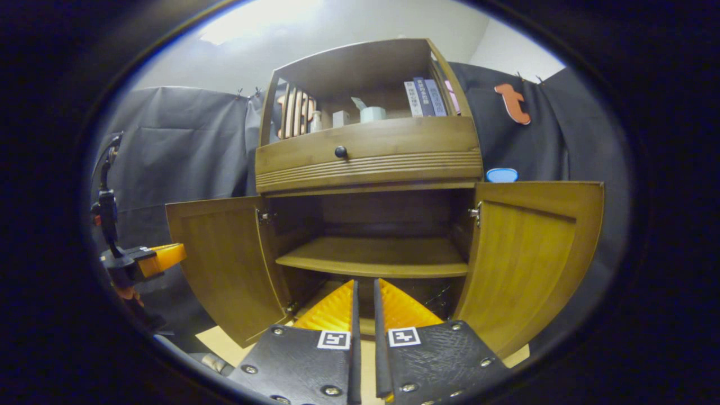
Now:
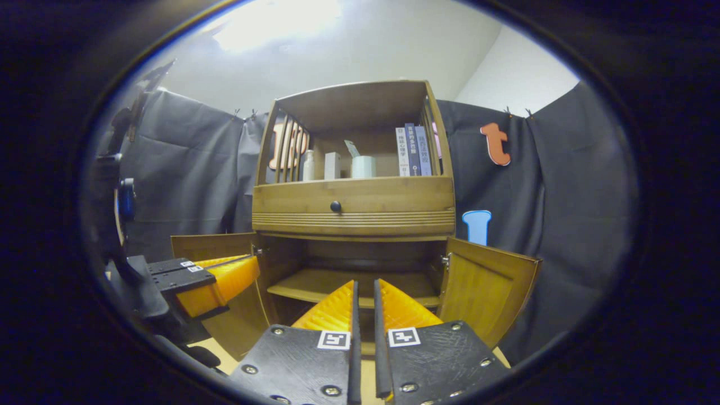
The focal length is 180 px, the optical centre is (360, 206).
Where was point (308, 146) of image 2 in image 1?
[315, 110]
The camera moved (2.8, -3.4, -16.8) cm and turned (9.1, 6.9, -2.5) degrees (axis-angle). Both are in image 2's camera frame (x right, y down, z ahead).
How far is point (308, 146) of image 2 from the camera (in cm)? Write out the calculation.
In image 1: (315, 110)
Lens distortion: too large to triangulate
Depth by eye ≈ 89.3 cm
